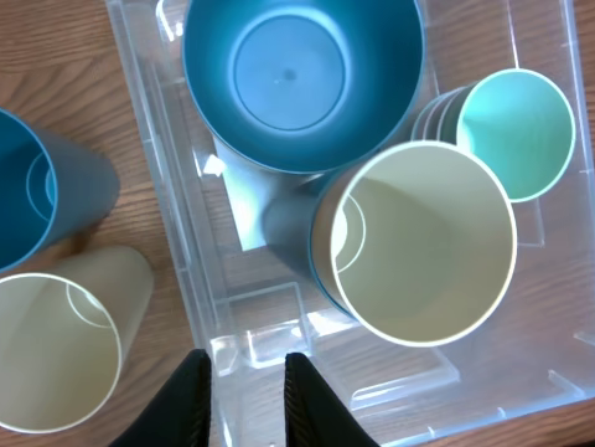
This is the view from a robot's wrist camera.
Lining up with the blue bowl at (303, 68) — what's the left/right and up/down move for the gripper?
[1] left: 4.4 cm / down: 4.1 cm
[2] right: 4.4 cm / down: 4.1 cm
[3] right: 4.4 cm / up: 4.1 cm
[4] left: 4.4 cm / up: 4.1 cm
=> [3] right: 4.4 cm / up: 4.1 cm
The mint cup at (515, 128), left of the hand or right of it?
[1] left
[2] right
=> [2] right
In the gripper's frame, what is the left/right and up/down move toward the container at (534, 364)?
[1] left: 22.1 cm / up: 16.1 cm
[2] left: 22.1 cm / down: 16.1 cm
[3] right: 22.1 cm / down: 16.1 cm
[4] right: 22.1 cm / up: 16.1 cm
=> [3] right: 22.1 cm / down: 16.1 cm
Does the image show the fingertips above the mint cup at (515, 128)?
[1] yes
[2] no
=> [2] no
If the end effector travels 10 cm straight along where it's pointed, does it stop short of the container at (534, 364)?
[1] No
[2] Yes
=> [2] Yes
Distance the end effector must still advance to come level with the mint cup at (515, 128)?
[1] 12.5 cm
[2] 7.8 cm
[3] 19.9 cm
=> [3] 19.9 cm
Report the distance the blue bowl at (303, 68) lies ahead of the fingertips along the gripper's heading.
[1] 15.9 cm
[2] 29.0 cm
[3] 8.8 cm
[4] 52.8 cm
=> [2] 29.0 cm
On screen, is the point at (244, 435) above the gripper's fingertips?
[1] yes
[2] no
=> [2] no
